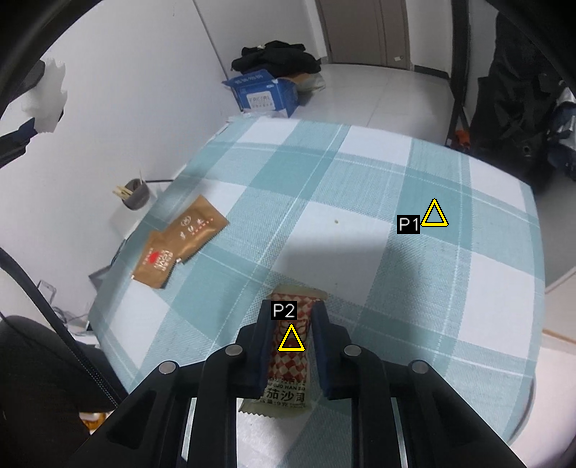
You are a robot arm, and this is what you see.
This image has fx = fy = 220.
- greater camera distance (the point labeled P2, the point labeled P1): The point labeled P1.
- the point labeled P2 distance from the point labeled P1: 15.0 cm.
